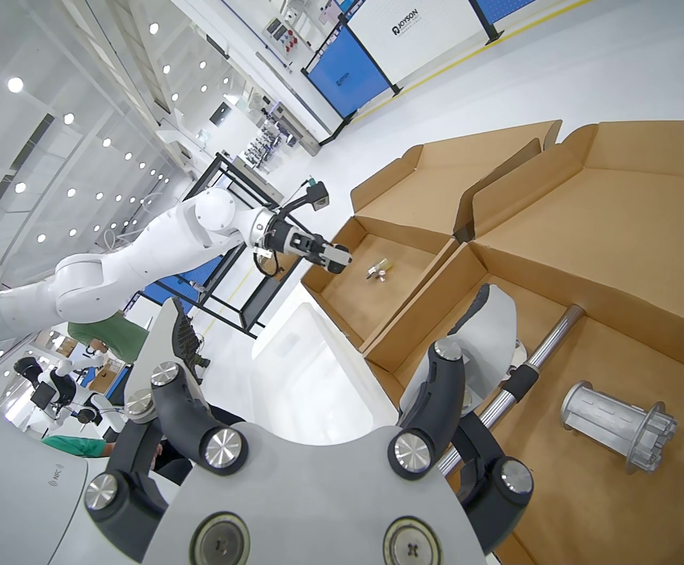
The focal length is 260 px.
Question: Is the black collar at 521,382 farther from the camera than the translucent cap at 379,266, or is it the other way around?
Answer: the translucent cap

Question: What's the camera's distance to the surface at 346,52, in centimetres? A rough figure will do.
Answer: 321 cm

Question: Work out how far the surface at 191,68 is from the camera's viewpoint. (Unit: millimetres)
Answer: 4368 mm

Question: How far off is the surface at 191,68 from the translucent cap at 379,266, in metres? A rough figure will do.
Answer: 5.66 m

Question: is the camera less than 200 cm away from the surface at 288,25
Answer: no

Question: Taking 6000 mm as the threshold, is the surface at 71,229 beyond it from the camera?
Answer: no

